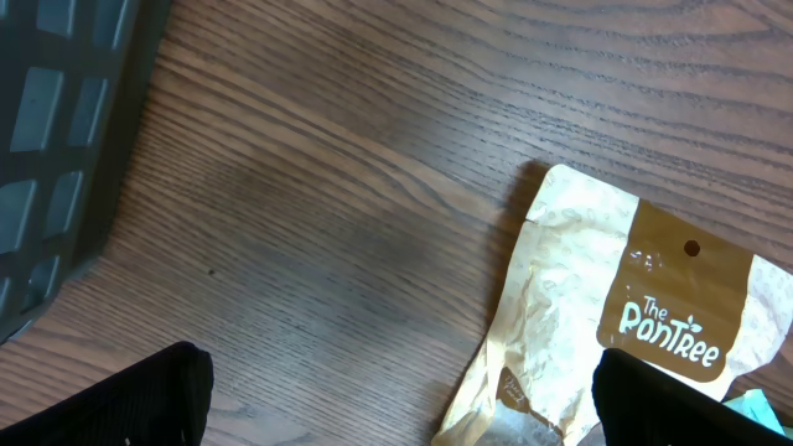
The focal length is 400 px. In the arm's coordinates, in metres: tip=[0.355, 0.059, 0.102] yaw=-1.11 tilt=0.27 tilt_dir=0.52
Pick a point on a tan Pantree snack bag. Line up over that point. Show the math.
Tan Pantree snack bag: at (620, 309)
Where the gripper would land: (400, 249)
Error right in the image ≈ 0.095 m
Error up in the image ≈ -0.015 m
Image right, in the arm's axes = (cos(yaw), sin(yaw)) = (cos(-1.11), sin(-1.11)) = (0.445, -0.896)
Image up, in the arm's axes = (-sin(yaw), cos(yaw)) = (0.896, 0.445)
Move = error right × image right + error up × image up = 0.095 × (0.445, -0.896) + (-0.015) × (0.896, 0.445) = (0.029, -0.092) m
Goal = tip + move = (0.355, 0.059) + (0.029, -0.092) = (0.384, -0.033) m
Distance to move = √(0.029² + (-0.092)²) = 0.096 m
Lined up to begin with (within 0.02 m)? 0.096 ≥ 0.02, so no
